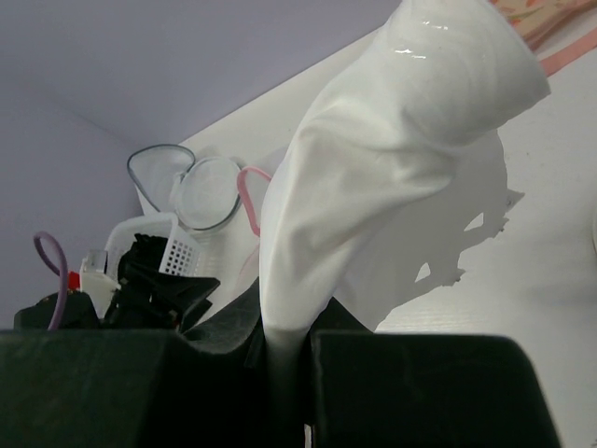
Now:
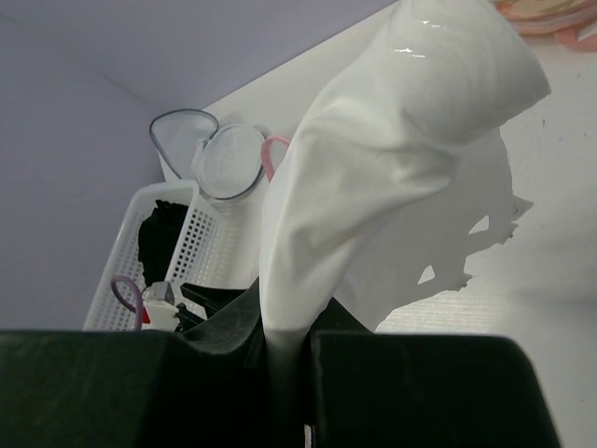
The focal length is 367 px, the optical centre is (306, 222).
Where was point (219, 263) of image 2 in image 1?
hidden
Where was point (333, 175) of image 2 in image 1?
moved
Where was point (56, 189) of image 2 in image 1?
[32, 229]
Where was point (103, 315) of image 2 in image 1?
hidden
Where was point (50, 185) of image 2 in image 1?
[26, 224]
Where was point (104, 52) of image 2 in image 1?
[80, 93]
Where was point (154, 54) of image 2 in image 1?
[130, 94]
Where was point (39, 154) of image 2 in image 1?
[15, 194]
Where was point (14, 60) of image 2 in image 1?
out of view
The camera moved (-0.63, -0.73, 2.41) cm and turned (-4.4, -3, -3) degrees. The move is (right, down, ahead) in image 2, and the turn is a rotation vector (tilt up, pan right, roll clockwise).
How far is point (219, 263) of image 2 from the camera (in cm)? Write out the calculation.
Match in image 1: hidden, so can't triangulate
Depth by eye ≈ 68.4 cm
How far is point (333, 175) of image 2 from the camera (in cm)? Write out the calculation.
Match in image 1: it moved, so can't triangulate
Depth by eye ≈ 9.9 cm
